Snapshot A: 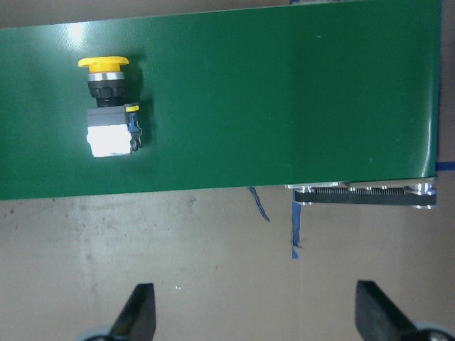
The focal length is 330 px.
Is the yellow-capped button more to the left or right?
Left
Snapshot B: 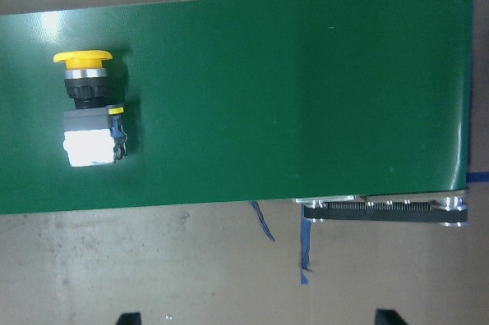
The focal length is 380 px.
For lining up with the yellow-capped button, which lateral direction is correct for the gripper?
Left
